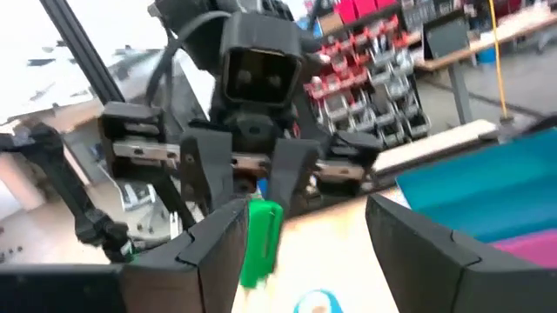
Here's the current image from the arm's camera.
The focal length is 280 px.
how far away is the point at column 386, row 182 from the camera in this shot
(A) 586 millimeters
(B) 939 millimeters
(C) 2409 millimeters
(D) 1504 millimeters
(A)
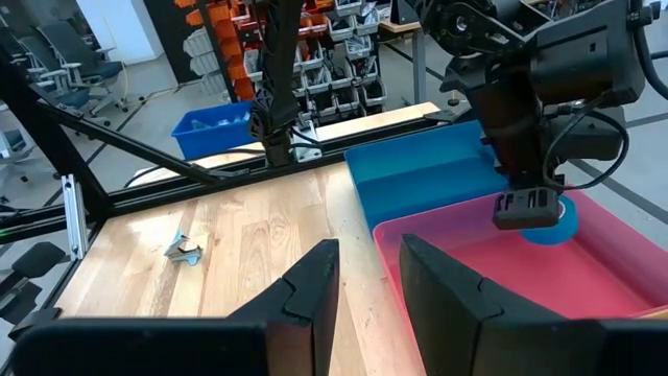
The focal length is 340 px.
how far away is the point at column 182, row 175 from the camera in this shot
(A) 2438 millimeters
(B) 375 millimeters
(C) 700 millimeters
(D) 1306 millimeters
(C)
